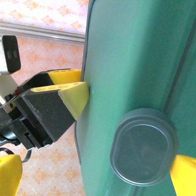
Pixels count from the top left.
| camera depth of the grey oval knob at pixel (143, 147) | 0.093 m |
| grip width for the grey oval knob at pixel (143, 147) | 0.035 m |
